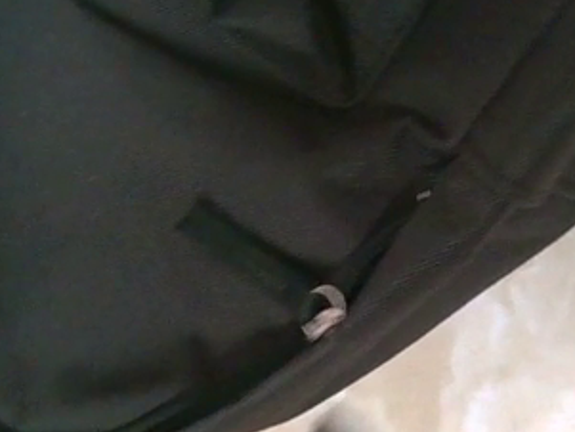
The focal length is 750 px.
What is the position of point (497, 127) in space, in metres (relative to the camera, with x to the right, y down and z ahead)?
(0.046, -0.020, 0.162)

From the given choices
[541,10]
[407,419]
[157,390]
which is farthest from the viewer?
[407,419]

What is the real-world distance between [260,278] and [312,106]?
0.048 metres

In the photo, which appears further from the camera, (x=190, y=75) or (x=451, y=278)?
(x=190, y=75)

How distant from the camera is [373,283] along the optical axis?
0.560ft

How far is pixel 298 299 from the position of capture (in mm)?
189

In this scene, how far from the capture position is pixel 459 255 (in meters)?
0.167

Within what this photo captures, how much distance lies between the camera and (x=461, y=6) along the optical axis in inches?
6.99

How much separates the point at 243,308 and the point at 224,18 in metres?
0.075

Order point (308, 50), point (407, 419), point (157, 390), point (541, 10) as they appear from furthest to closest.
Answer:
point (407, 419), point (157, 390), point (308, 50), point (541, 10)

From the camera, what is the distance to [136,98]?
233mm

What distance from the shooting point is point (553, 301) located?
230mm

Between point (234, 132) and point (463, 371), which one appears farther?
point (463, 371)

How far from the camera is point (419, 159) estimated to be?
0.583ft

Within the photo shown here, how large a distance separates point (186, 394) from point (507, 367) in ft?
0.335

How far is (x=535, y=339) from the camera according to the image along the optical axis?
0.232m

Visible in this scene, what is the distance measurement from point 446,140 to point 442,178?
0.010 meters

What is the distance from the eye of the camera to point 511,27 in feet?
0.539

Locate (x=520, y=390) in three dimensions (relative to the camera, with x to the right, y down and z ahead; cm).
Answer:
(7.6, 5.7, 23.4)

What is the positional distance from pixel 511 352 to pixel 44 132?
0.166 meters

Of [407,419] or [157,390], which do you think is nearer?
[157,390]

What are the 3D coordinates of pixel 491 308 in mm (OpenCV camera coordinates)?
(68, 31, 243)
